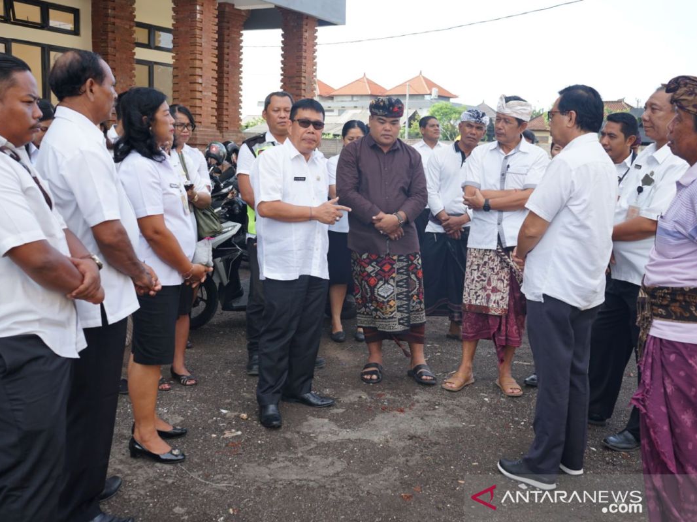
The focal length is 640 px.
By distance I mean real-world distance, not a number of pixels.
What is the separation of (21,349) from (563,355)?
2.52 meters

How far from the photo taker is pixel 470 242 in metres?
4.90

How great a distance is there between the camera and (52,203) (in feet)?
7.56

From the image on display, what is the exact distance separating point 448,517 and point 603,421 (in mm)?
1721

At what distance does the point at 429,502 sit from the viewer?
124 inches

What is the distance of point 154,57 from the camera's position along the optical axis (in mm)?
13972

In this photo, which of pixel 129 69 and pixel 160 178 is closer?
pixel 160 178

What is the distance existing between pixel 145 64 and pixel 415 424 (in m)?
12.0

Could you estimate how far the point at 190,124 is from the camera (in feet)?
16.3

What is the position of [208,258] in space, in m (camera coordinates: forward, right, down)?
(4.01, -0.89, -0.02)

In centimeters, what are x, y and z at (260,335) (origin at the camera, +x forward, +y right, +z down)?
(413, -57, 48)

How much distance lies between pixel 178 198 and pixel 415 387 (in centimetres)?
233

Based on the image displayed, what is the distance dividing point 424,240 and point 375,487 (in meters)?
3.37

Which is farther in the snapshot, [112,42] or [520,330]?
[112,42]

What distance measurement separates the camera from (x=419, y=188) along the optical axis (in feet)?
16.1

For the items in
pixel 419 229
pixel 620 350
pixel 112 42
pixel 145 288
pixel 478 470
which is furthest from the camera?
pixel 112 42

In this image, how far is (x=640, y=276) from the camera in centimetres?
391

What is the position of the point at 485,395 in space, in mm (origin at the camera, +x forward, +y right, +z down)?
(4684, 1007, 991)

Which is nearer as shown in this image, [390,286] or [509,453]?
[509,453]

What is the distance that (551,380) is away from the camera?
10.9ft

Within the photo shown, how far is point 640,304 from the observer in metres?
3.00

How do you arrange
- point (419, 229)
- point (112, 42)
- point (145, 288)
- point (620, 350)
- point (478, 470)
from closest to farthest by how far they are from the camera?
1. point (145, 288)
2. point (478, 470)
3. point (620, 350)
4. point (419, 229)
5. point (112, 42)

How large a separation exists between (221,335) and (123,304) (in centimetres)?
335
